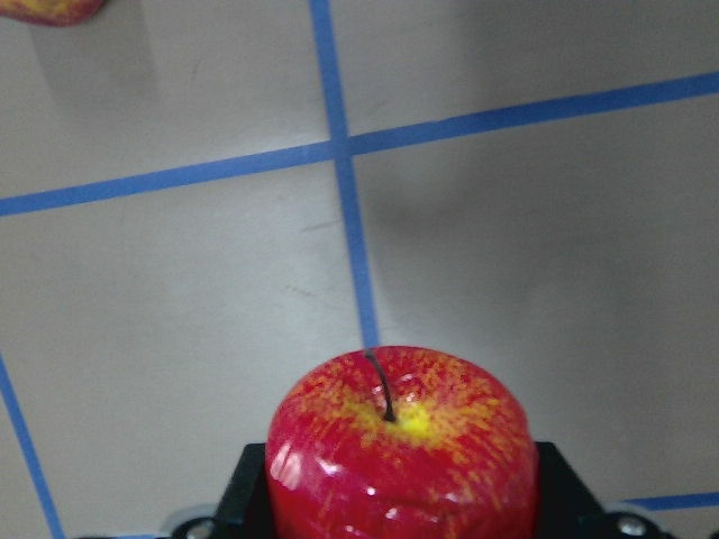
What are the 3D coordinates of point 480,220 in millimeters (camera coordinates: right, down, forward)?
(62, -26, 278)

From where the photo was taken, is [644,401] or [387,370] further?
[644,401]

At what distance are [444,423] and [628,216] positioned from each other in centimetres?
19.8

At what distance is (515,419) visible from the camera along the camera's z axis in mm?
132

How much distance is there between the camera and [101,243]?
0.982 feet

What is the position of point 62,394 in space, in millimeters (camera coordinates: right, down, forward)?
(-192, 80, 330)

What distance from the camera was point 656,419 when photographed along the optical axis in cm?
30.0

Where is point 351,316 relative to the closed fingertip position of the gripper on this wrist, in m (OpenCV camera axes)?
(-0.019, -0.031, 0.138)

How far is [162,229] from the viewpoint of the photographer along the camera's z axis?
29.4 centimetres

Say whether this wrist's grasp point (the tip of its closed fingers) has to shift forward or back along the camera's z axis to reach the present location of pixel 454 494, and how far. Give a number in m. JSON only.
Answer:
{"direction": "back", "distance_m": 0.047}

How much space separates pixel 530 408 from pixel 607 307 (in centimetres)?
7.3

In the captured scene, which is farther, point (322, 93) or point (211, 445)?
point (211, 445)

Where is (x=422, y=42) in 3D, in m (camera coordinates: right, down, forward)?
(0.029, -0.112, 0.256)

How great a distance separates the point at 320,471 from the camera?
118 mm

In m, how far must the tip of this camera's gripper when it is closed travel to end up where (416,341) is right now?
0.142

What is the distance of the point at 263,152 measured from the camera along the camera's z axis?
27.7 centimetres

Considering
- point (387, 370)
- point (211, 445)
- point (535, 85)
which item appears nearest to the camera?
point (387, 370)

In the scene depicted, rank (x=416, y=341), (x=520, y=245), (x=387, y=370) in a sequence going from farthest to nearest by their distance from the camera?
(x=416, y=341) → (x=520, y=245) → (x=387, y=370)

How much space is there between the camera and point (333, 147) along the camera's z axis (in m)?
0.273

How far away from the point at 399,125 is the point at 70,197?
18.9 cm

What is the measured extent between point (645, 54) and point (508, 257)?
0.117m

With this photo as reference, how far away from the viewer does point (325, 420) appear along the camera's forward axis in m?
0.127

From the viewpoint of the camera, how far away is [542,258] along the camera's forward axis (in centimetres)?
28.0

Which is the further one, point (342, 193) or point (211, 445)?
point (211, 445)

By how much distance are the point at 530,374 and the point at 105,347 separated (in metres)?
0.256

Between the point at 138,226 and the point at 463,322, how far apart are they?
7.56 inches

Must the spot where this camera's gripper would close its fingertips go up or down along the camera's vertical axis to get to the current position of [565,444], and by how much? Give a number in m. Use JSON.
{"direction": "down", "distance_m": 0.046}
